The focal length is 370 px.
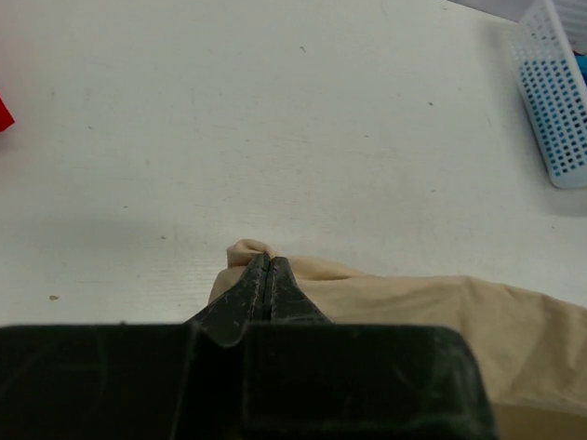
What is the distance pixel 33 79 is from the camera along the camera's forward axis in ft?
1.166

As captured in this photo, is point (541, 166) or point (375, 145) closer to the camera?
point (375, 145)

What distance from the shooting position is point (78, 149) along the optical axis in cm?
35.2

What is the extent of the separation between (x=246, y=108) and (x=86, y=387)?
42.7 cm

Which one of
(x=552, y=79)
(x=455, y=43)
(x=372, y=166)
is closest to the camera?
(x=372, y=166)

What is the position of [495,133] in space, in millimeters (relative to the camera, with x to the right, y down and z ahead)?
(316, -135, 575)

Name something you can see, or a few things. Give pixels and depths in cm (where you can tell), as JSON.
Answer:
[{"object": "tan shirt", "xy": [441, 313]}, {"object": "red shirt", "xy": [0, 113]}, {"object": "basket", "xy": [558, 110], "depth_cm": 55.0}, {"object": "counter", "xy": [273, 118], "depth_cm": 44.0}]

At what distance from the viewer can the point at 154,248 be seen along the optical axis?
35.2 centimetres

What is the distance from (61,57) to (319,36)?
317mm

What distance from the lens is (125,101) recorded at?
382mm

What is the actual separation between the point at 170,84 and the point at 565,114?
552mm

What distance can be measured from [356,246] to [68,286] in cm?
29.9

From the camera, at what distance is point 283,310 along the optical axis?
0.292ft

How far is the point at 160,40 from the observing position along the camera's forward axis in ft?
1.365

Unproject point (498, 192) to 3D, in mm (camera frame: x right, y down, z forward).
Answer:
(301, -41, 540)

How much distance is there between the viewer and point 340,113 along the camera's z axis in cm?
47.8

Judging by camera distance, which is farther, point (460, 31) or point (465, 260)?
point (460, 31)

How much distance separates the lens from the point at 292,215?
413 millimetres
